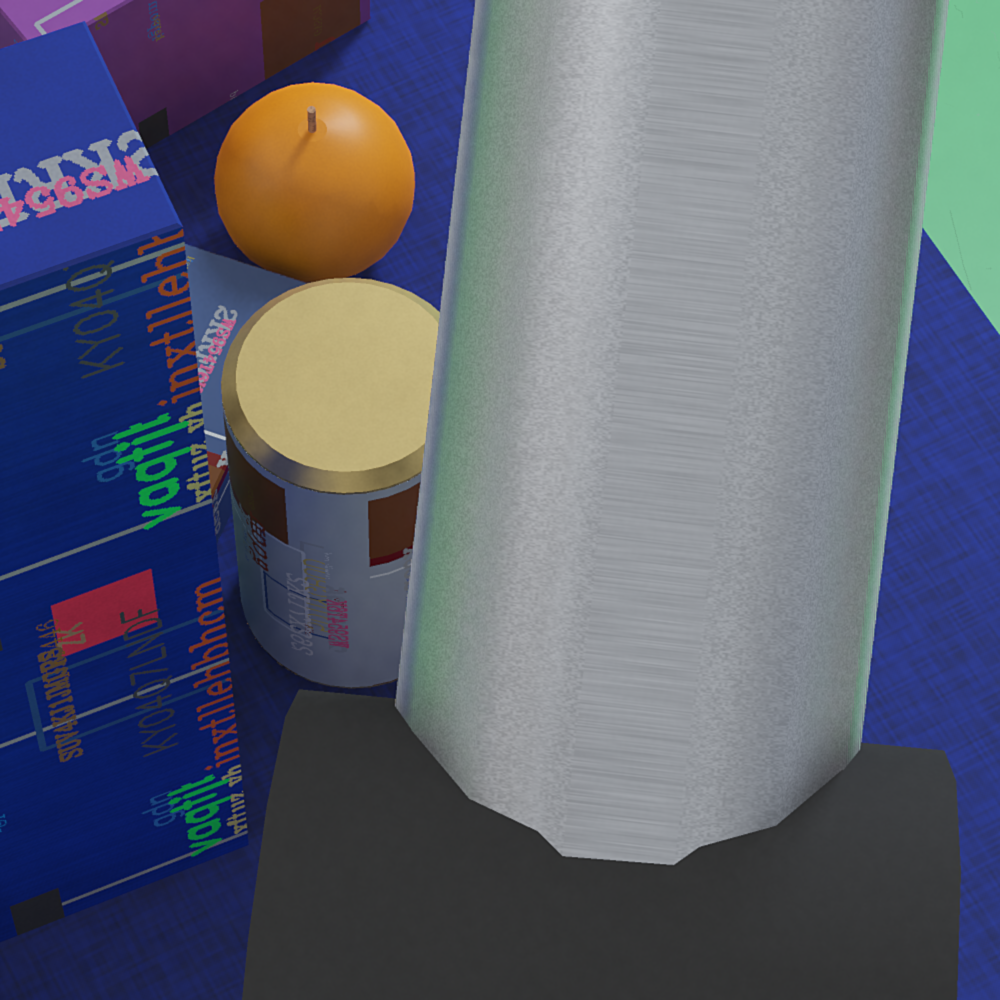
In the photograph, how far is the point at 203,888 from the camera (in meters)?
0.96

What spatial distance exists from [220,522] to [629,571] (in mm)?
641

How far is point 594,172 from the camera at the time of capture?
1.244ft

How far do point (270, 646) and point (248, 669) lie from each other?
0.01 meters

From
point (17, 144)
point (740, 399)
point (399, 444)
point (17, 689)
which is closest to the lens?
point (740, 399)

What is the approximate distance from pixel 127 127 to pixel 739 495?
0.35 meters

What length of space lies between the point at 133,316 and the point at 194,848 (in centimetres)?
27.3

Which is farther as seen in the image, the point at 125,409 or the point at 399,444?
the point at 399,444

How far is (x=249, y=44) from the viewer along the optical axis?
3.536 ft

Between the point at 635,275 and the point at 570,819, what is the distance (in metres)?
0.06

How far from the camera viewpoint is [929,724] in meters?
0.99

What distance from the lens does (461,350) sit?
39.1cm

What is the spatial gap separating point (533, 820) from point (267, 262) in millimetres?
668

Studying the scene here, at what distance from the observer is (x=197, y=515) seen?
2.627 ft

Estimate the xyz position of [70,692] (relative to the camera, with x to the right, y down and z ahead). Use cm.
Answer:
(-10.5, 4.7, 84.8)

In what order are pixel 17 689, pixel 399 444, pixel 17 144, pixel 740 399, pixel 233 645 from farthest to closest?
pixel 233 645 > pixel 399 444 > pixel 17 689 > pixel 17 144 > pixel 740 399

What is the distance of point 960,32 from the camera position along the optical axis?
79.84 inches

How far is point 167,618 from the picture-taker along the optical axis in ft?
2.75

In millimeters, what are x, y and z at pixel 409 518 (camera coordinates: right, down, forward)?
(-24, 5, 912)

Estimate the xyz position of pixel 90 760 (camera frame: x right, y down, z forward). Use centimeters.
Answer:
(-10.5, 6.7, 88.3)

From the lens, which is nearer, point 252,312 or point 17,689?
point 17,689

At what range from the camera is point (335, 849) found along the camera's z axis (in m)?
0.38

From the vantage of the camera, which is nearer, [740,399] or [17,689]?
[740,399]
